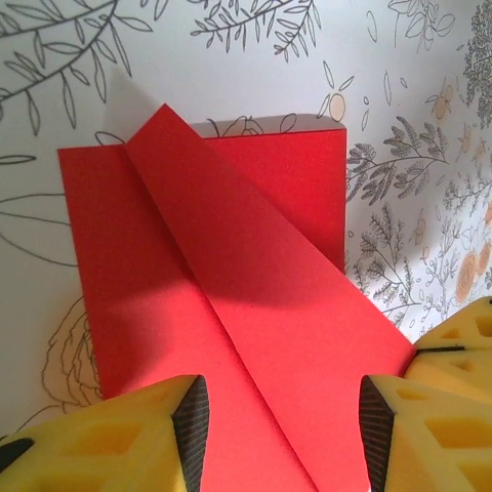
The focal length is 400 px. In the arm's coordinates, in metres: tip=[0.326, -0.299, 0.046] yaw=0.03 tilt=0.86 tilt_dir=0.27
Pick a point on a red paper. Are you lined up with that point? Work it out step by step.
Red paper: pixel (252, 297)
Spot straight below the gripper: (208, 353)
Offset right in the image ≈ 0.009 m
Offset up in the image ≈ 0.017 m
Image right, in the arm's axes = (cos(yaw), sin(yaw)) = (cos(0.03), sin(0.03)) = (1.000, 0.030)
Image up, in the arm's axes = (-sin(yaw), cos(yaw)) = (-0.030, 1.000)
Move = offset right × image right + offset up × image up = 0.009 × (1.000, 0.030) + 0.017 × (-0.030, 1.000) = (0.008, 0.017) m
Goal = tip + move = (0.326, -0.299) + (0.008, 0.017) = (0.334, -0.282) m
Distance to move = √(0.008² + 0.017²) = 0.019 m
Lined up (within 0.02 m)? 0.019 < 0.02, so yes
